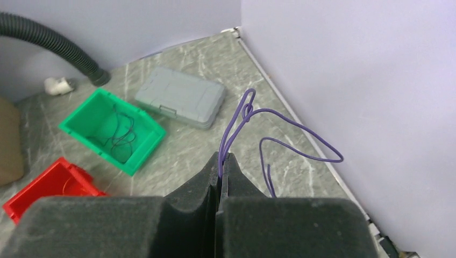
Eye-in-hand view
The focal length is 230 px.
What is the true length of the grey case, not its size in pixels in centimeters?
Somewhere around 19.5 cm.
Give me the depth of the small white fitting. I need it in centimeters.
About 59.1 cm.
